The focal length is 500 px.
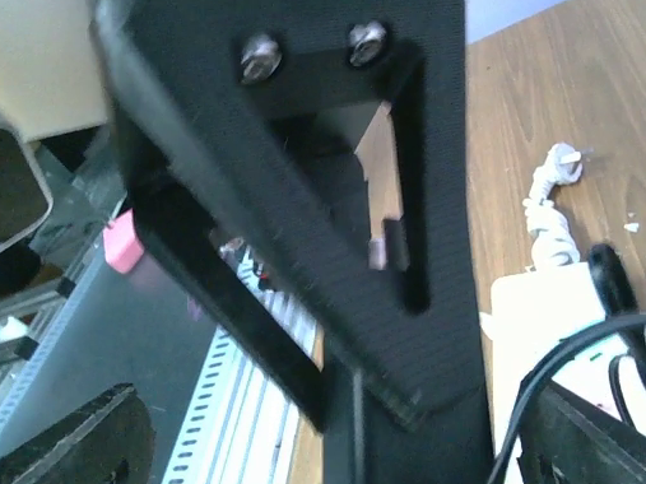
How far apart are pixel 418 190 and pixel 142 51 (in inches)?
1.94

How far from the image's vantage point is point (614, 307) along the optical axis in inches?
10.88

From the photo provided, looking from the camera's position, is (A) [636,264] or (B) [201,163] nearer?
(B) [201,163]

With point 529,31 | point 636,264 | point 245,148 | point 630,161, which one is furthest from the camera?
point 529,31

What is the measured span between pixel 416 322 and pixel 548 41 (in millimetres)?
569

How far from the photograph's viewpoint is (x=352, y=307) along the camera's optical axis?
0.253 ft

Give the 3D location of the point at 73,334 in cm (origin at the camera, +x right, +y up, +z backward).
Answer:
(-35.0, -12.9, -70.1)

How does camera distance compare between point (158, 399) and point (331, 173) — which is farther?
point (158, 399)

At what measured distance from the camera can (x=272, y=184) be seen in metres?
0.076

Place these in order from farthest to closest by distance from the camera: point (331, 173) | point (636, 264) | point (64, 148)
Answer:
point (64, 148)
point (636, 264)
point (331, 173)

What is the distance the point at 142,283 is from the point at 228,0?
0.661 metres

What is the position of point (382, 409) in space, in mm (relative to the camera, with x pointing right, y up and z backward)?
(10, -28, -83)

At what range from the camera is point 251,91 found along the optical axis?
8.5cm

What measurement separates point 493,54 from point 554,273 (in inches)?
14.79

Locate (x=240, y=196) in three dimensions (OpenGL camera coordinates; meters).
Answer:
(-0.012, 0.007, -0.075)

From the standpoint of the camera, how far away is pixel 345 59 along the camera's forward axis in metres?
0.088

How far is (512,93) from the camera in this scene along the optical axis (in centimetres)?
51.4

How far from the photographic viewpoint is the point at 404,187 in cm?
9.3

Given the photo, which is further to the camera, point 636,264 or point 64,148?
point 64,148

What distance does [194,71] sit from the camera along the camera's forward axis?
0.242 ft

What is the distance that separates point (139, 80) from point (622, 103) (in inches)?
17.92

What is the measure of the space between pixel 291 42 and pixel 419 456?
0.072 m

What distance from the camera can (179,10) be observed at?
7.3 cm
